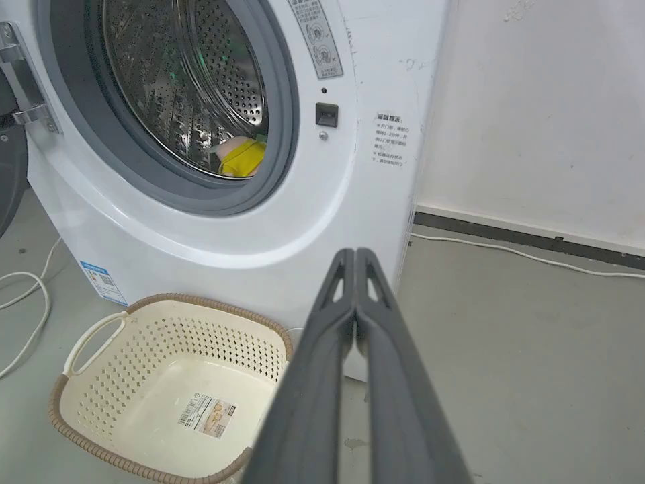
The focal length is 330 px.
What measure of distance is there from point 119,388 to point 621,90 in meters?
1.10

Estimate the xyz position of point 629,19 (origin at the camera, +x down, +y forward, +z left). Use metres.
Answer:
(-0.417, 0.538, -0.573)

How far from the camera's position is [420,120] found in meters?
0.28

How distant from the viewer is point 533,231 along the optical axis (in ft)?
2.77

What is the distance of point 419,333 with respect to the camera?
2.266 feet

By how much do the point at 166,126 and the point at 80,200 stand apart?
0.18 m

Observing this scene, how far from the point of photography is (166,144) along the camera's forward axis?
0.56 meters

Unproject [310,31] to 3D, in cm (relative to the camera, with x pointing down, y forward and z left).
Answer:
(-18.7, 28.7, 1.1)

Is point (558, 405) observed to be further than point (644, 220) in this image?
No

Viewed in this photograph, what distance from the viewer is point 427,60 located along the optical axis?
0.822 ft

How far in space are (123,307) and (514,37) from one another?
1.01 metres

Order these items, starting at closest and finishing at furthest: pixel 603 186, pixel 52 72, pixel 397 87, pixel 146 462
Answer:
pixel 397 87 → pixel 52 72 → pixel 146 462 → pixel 603 186

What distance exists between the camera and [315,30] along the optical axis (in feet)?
0.93

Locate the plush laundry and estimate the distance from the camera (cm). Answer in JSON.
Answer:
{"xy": [242, 158], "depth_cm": 61.2}

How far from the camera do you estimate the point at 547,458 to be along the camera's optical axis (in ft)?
1.64

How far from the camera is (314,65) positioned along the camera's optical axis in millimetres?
302

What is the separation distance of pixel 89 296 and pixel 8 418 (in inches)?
10.76

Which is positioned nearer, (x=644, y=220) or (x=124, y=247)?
(x=124, y=247)

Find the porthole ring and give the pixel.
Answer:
(285, 121)
